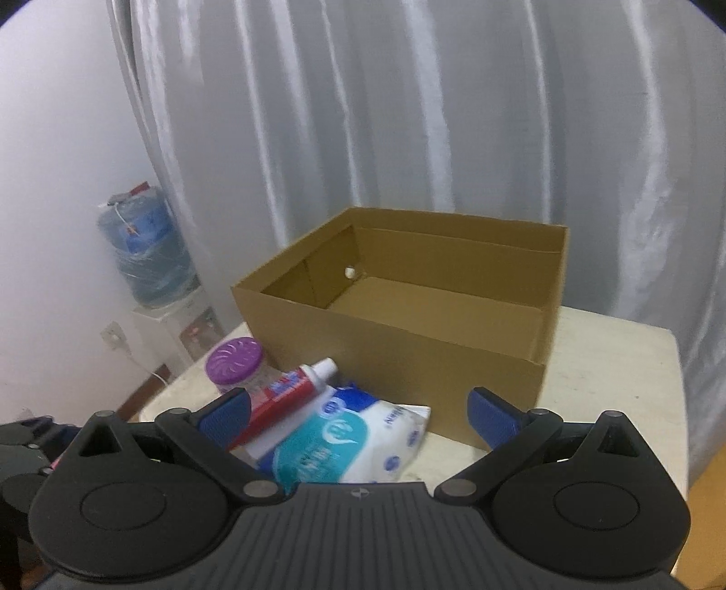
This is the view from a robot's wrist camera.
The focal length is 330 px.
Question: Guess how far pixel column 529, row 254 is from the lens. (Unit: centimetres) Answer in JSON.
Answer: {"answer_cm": 32.9}

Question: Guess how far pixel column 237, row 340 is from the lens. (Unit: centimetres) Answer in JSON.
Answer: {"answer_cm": 37.4}

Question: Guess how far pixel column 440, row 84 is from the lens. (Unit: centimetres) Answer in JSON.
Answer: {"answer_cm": 38.6}

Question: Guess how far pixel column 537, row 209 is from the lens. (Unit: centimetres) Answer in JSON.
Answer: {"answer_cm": 40.7}

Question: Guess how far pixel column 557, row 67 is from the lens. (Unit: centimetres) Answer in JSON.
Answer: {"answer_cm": 28.1}

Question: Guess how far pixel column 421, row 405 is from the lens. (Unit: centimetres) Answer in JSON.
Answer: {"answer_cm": 26.5}

